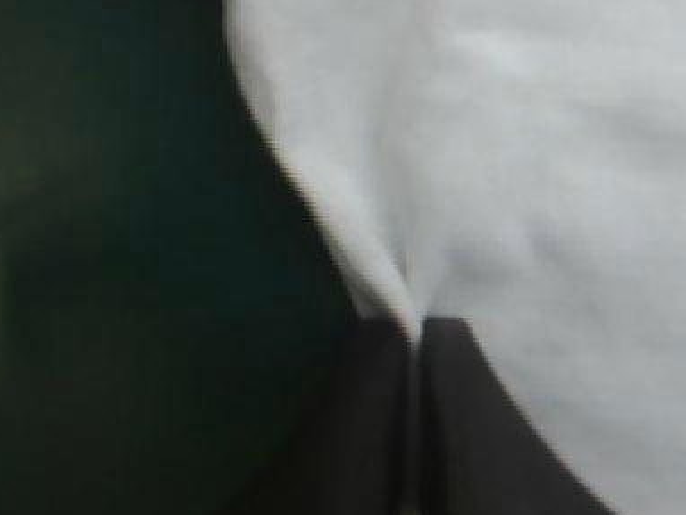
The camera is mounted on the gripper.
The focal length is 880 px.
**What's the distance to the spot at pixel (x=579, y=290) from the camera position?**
The z-distance from the camera to the spot at pixel (x=579, y=290) is 0.120 meters.

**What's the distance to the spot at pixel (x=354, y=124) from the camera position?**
The z-distance from the camera to the spot at pixel (x=354, y=124) is 0.115 meters.

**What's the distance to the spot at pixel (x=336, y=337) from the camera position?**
The z-distance from the camera to the spot at pixel (x=336, y=337) is 0.125 meters.

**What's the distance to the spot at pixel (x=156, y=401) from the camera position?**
The z-distance from the camera to the spot at pixel (x=156, y=401) is 0.127 meters.

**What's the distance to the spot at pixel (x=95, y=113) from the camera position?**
The z-distance from the camera to the spot at pixel (x=95, y=113) is 0.115 meters.

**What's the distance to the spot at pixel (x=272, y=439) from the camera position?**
The z-distance from the camera to the spot at pixel (x=272, y=439) is 0.129 meters.

